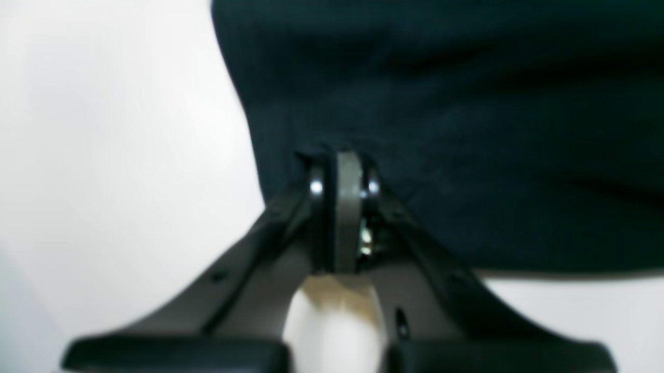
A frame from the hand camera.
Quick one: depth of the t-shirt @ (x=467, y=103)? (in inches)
It's 5.0 inches away.

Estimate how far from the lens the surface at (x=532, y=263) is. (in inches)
4.6 inches from the camera.

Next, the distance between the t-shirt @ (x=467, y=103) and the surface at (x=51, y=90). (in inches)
It comes to 9.1 inches.

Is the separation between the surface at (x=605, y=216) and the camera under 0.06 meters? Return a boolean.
false

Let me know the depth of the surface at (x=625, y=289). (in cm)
About 11.9 centimeters.

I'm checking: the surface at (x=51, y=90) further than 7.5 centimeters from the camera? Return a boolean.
true

